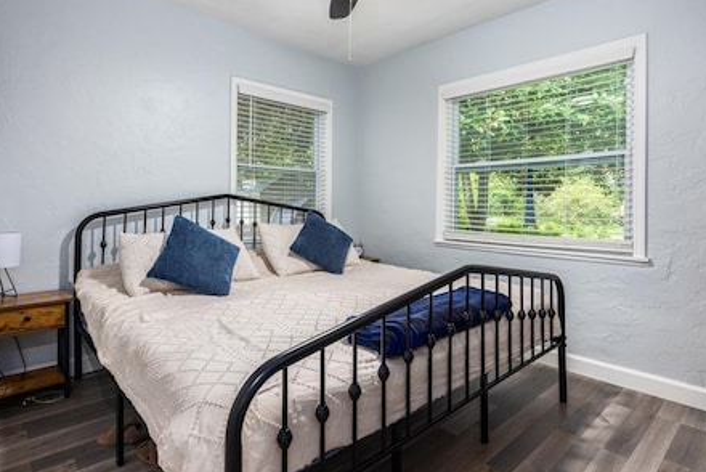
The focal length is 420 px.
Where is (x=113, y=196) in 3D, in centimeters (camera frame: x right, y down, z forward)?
(-174, -30, 305)

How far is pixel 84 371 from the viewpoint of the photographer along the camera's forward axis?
3.04 metres

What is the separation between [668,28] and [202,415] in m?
3.24

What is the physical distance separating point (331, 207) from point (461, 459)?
2.78m

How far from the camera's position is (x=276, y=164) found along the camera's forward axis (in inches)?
158

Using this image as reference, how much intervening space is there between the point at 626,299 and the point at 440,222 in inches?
60.8

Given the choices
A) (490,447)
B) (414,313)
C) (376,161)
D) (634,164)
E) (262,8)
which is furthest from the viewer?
(376,161)

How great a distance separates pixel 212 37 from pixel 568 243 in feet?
10.7

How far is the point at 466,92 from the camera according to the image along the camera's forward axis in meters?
3.58

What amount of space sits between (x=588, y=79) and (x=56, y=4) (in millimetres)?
3687

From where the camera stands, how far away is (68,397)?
2.67 meters

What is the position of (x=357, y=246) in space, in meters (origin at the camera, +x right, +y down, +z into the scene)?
(0.04, 0.09, 4.43)

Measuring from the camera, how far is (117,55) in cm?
299

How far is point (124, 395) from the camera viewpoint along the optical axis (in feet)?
6.15

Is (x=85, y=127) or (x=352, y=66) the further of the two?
(x=352, y=66)

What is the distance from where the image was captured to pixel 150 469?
199cm

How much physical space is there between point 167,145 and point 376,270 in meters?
1.93

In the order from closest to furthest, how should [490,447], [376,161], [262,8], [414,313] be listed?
[414,313]
[490,447]
[262,8]
[376,161]

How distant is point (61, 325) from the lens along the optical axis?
2578 mm

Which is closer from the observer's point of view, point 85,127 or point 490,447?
point 490,447

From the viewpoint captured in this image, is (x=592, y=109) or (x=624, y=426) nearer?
(x=624, y=426)

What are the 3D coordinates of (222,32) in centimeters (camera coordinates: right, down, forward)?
(-112, -174, 348)

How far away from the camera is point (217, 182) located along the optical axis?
356 cm
